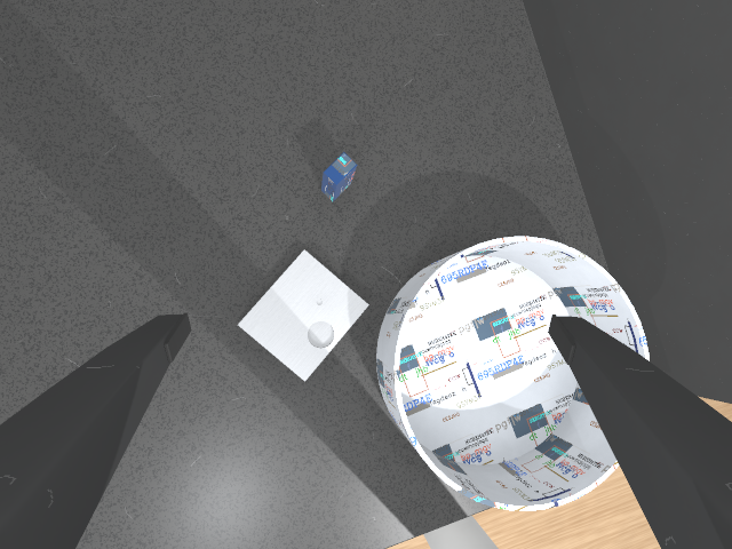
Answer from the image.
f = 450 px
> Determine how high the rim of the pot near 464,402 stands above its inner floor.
10.4 centimetres
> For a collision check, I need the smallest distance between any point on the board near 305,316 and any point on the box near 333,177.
6.5 centimetres
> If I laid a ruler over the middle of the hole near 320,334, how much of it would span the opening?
2.8 centimetres
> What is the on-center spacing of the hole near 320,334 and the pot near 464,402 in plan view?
18.7 centimetres
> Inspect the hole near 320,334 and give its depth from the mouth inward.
0.6 centimetres
